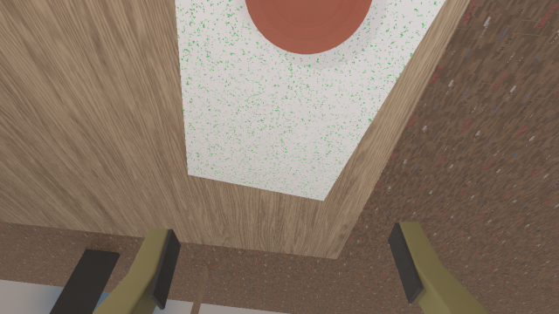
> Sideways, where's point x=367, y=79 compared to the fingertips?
About 129 millimeters right.
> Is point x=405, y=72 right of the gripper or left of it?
Pretty sure it's right.
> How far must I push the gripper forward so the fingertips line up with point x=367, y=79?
I'd say 308 millimeters.
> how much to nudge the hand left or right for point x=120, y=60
From here, 234 millimeters left.
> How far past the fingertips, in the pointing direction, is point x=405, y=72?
Around 302 millimeters to go.
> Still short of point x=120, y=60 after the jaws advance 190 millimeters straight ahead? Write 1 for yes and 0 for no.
1
